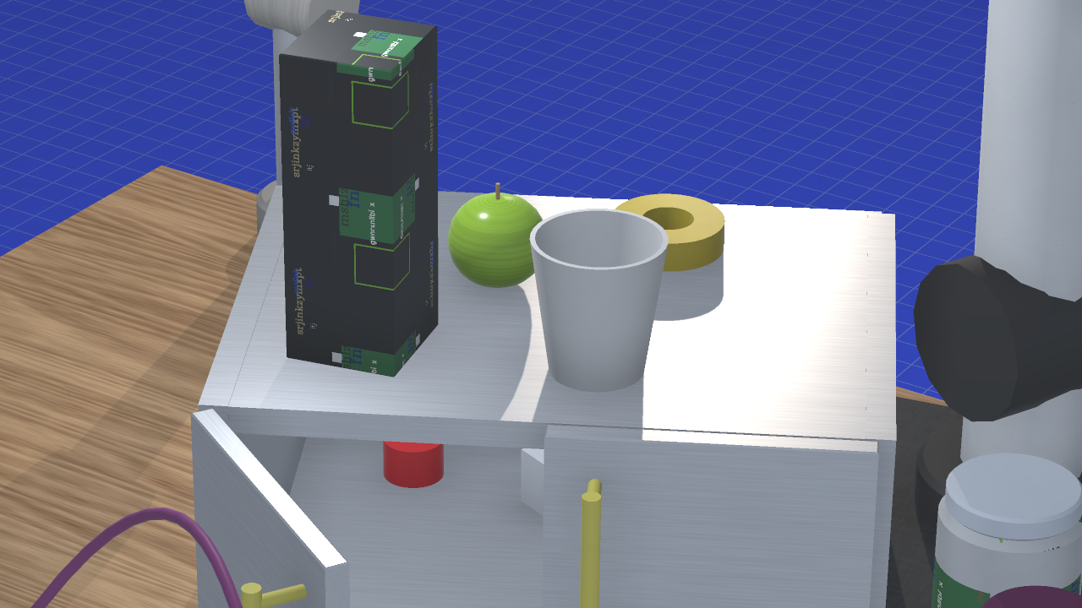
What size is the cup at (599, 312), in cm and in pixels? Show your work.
Actual size ≈ 10.7 cm
Edges: (599, 209), (599, 391)
Size in the image = 391 - 209 = 182 px
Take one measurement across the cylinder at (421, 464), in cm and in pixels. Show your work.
Actual size ≈ 3.9 cm
Edges: (383, 464), (443, 464)
Size in the image = 443 - 383 = 60 px
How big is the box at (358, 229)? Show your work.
Actual size ≈ 20.5 cm
Edges: (358, 13), (359, 370)
Size in the image = √((359 - 358)² + (370 - 13)²) = 357 px
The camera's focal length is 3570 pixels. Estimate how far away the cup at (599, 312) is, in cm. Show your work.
Depth = focal length · actual size / size in the image = 3570 · 10.7 / 182 = 209.9 cm
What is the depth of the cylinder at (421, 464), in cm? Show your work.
Depth = focal length · actual size / size in the image = 3570 · 3.9 / 60 = 232.1 cm
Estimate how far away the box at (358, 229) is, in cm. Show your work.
Depth = focal length · actual size / size in the image = 3570 · 20.5 / 357 = 205.0 cm
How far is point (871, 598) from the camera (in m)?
2.045
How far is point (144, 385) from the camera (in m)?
2.454
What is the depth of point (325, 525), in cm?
225.7
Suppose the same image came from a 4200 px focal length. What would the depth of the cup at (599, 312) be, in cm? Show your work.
Depth = focal length · actual size / size in the image = 4200 · 10.7 / 182 = 246.9 cm
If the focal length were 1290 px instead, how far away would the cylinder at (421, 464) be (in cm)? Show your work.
Depth = focal length · actual size / size in the image = 1290 · 3.9 / 60 = 83.8 cm
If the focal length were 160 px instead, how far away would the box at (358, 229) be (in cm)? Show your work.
Depth = focal length · actual size / size in the image = 160 · 20.5 / 357 = 9.2 cm
